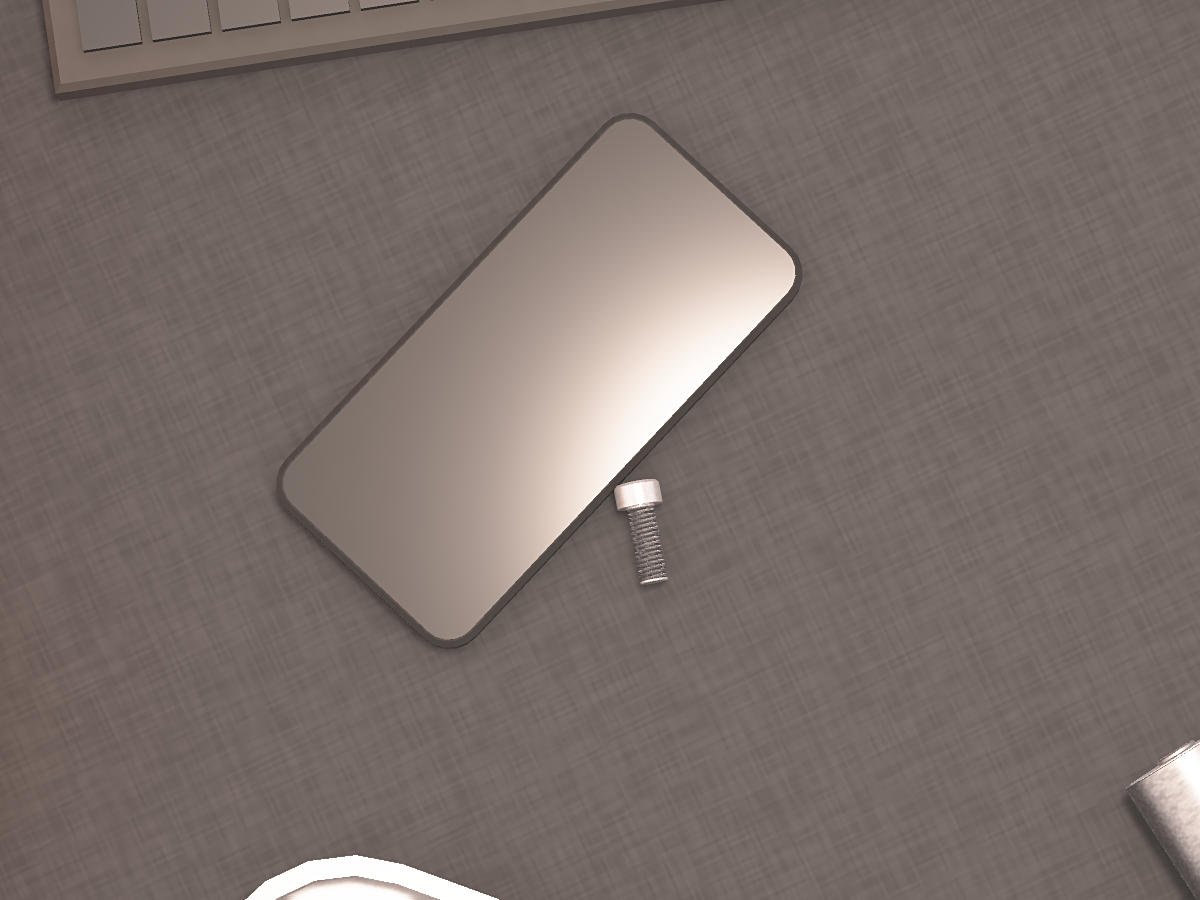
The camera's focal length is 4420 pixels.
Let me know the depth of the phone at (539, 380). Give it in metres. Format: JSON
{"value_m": 1.19}
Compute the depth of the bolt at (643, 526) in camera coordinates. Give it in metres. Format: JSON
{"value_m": 1.19}
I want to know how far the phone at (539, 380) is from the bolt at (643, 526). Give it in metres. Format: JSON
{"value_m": 0.05}
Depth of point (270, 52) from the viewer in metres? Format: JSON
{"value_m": 1.20}
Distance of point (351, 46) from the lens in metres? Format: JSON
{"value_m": 1.20}
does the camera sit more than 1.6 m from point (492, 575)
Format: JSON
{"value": false}
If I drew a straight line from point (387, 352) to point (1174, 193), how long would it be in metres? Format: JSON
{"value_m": 0.22}
